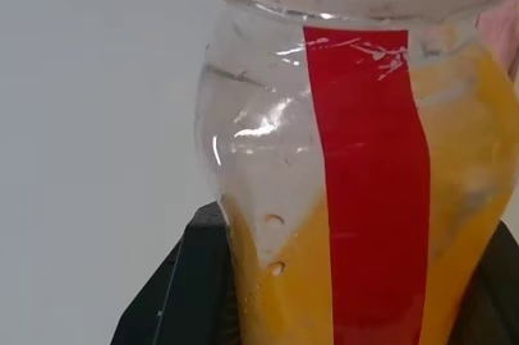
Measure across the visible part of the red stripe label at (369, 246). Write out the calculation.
True span: about 1.2 cm
Opposite edges: (330, 249), (427, 244)
Apparent span = sqrt((427 - 330)^2 + (249 - 244)^2) = 97 px
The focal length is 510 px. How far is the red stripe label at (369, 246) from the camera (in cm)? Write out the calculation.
Depth = focal length * true span / apparent span = 510 * 1.2 / 97 = 6.3 cm
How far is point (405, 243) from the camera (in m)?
0.061
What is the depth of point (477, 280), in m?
0.068
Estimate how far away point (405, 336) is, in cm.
6.7
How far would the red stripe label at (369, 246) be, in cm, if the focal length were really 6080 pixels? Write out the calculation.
Depth = focal length * true span / apparent span = 6080 * 1.2 / 97 = 75.2 cm
